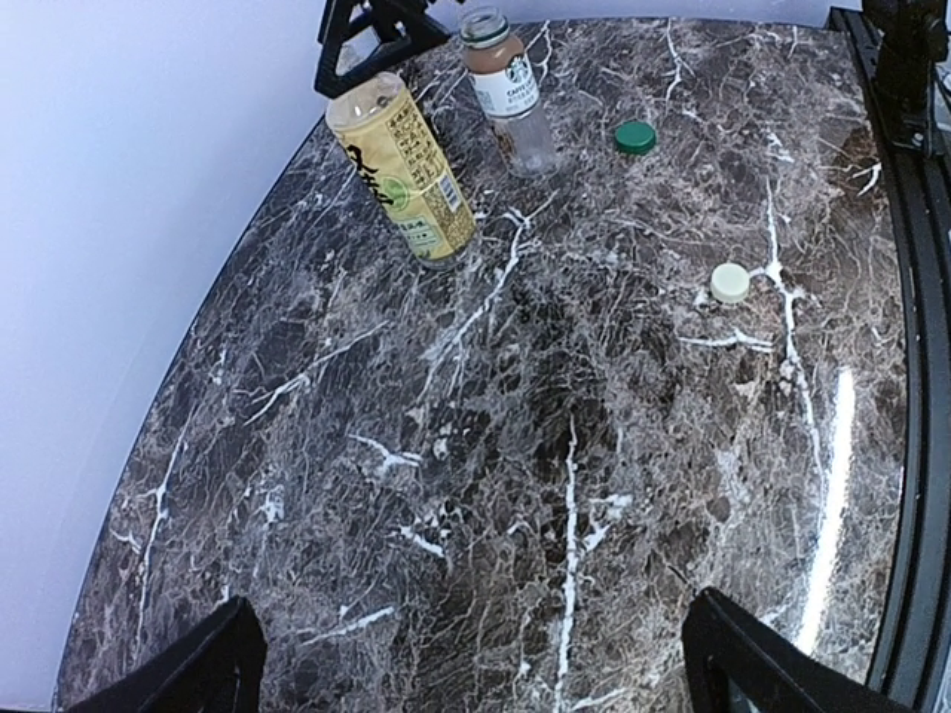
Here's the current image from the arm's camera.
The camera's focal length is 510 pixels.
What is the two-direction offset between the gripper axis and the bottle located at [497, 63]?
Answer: 2.2 centimeters to the right; 15.5 centimeters up
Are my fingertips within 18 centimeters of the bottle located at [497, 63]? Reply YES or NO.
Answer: NO
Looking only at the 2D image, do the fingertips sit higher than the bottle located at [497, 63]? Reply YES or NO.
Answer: NO
